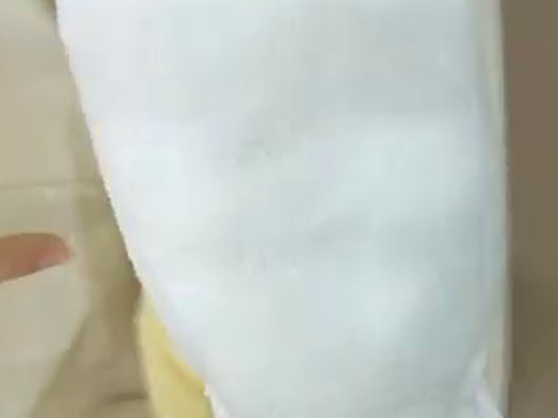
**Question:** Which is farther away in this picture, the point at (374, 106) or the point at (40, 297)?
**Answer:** point at (40, 297)

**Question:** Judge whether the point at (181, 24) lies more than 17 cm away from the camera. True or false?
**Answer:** false

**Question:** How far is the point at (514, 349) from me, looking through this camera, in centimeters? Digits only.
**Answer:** 34.6

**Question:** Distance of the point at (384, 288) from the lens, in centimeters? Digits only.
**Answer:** 11.9

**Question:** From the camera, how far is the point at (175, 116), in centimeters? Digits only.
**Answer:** 11.1

